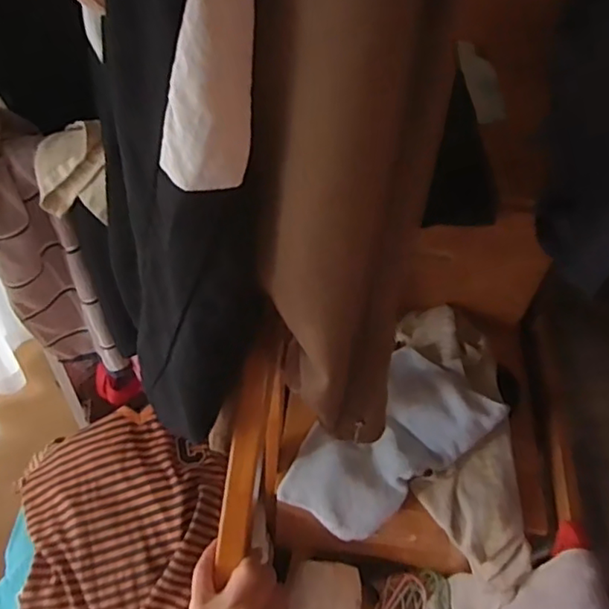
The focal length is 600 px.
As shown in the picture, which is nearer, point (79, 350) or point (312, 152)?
point (312, 152)

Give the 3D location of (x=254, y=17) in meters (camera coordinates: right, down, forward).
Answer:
(-0.023, -0.132, 0.273)

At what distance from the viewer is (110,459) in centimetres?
91.4

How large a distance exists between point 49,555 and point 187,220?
0.732 meters

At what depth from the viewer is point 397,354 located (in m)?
0.963

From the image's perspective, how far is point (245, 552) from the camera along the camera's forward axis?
48.7 cm

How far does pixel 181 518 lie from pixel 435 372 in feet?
1.454

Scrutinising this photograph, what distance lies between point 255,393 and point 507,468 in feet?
1.796

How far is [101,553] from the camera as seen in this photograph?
2.798 feet

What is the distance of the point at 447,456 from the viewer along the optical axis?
880 mm

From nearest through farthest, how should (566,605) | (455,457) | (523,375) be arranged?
(566,605) < (455,457) < (523,375)

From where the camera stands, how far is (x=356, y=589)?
1020mm

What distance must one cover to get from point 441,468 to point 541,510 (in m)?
0.161

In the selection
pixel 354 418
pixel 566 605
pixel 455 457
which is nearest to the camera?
pixel 354 418

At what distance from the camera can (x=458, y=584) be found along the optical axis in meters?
1.050

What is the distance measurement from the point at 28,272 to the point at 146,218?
0.468 metres

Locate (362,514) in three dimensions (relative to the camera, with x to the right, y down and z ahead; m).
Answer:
(0.083, 0.300, 0.853)

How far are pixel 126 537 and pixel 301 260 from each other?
689 millimetres

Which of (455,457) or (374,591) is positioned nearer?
(455,457)

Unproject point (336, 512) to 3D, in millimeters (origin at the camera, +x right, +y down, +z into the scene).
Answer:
(45, 298, 855)

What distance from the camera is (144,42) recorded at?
272 millimetres

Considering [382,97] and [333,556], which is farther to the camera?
[333,556]

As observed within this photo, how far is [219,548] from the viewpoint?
0.489m
